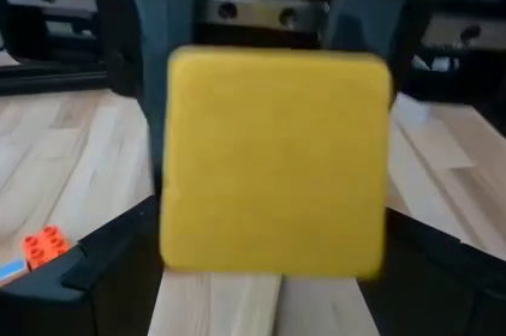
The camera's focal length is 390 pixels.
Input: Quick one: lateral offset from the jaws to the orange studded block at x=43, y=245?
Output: 0.154 m left
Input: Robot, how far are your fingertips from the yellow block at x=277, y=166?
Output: about 0.046 m
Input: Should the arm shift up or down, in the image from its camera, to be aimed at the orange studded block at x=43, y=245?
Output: down
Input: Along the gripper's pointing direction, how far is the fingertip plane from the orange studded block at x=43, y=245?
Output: about 0.174 m
